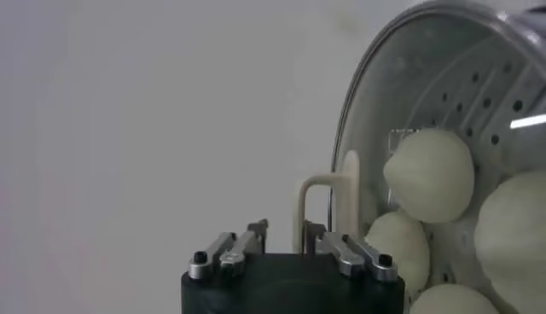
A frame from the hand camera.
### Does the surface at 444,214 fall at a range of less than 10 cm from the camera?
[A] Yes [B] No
[B]

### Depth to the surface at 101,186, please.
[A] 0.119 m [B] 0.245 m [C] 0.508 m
[C]

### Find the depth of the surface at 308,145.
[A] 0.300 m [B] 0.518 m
[B]

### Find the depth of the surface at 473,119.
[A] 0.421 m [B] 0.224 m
[B]

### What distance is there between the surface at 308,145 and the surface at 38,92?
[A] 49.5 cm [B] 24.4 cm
[A]

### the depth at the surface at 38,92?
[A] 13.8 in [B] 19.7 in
[B]

